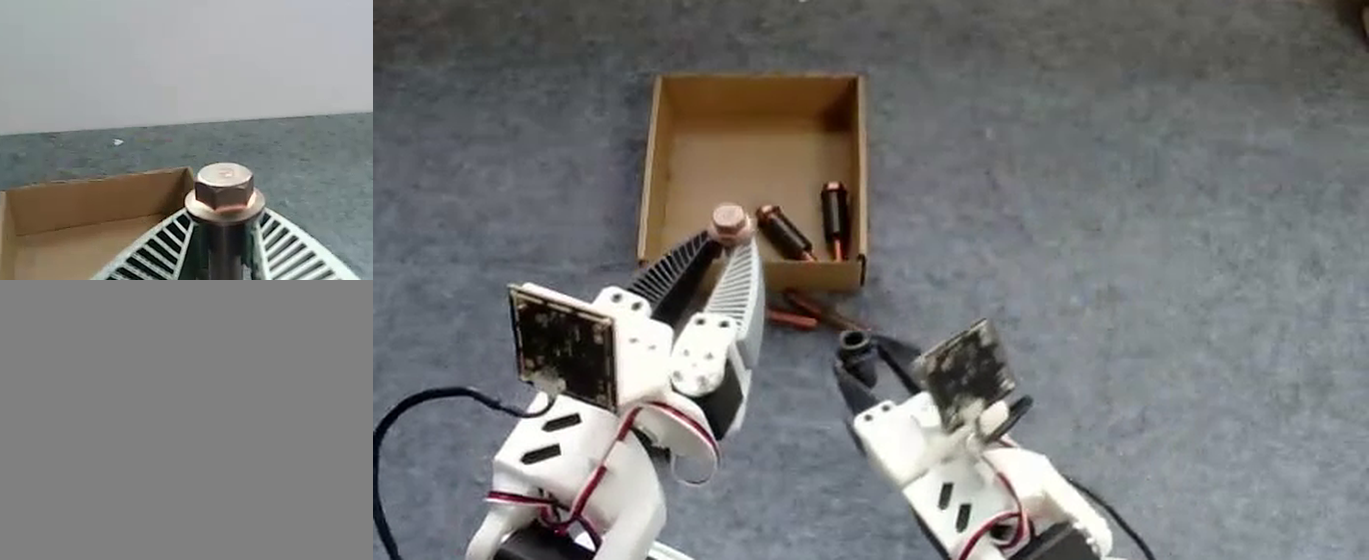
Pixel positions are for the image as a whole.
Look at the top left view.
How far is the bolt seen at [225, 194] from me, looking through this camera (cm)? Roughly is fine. 11 cm.
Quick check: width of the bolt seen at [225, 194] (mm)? 15 mm.
